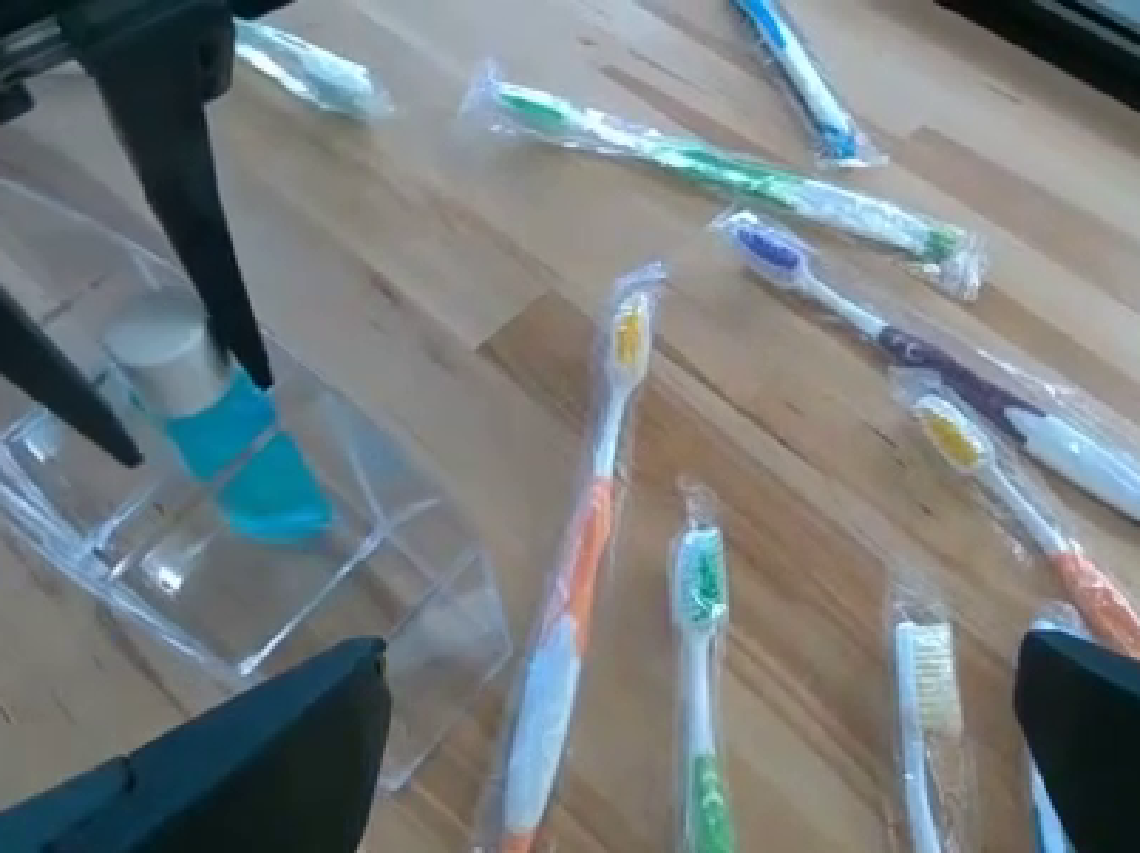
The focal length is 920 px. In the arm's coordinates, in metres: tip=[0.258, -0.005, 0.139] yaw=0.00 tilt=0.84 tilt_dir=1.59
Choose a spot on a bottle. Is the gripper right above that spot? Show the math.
Bottle: pixel (248, 452)
Spot straight below the gripper: (684, 840)
Error right in the image ≈ -0.114 m
Error up in the image ≈ 0.089 m
Image right, in the arm's axes = (cos(yaw), sin(yaw)) = (cos(0.00), sin(0.00)) = (1.000, 0.000)
Image up, in the arm's axes = (-sin(yaw), cos(yaw)) = (0.000, 1.000)
Move = error right * image right + error up * image up = -0.114 * (1.000, 0.000) + 0.089 * (0.000, 1.000) = (-0.114, 0.089) m
Goal = tip + move = (0.258, -0.005) + (-0.114, 0.089) = (0.144, 0.084) m
Length of the move = sqrt((-0.114)^2 + 0.089^2) = 0.145 m
Lined up (within 0.02 m)? 0.145 >= 0.02, so no
